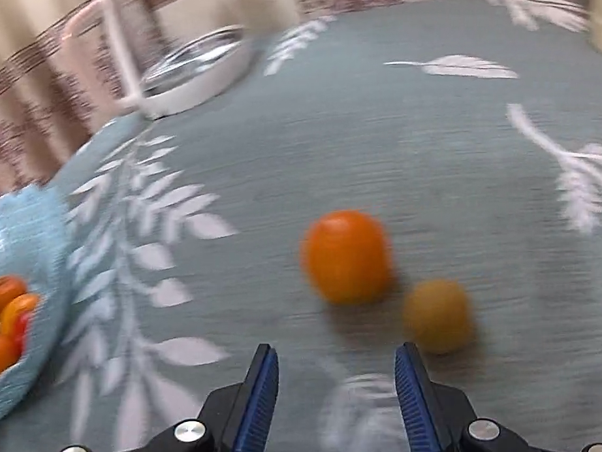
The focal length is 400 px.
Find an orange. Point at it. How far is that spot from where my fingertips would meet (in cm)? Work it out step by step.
Where the fingertips would meet: at (339, 362), depth ≈ 12.9 cm
Orange: at (345, 253), depth ≈ 15.9 cm
Ahead = object depth - fingertip depth = 15.9 - 12.9 = 3.0 cm
Right of the fingertips ≈ 0.3 cm
Down from the fingertips ≈ -3.6 cm
Straight-line distance = √(ahead² + right² + down²) = √(3.0² + 0.3² + (-3.6)²) = 4.7 cm
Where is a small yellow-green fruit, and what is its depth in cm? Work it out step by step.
Location: (436, 315)
Edges: (432, 279), (443, 354)
Apparent size = √((443 - 432)² + (354 - 279)²) = 76 px
Actual size ≈ 2.8 cm
Depth = focal length × actual size / apparent size = 400 × 2.8 / 76 = 14.7 cm
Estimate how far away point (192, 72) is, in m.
0.382
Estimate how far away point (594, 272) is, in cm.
14.7
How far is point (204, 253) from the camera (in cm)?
22.6
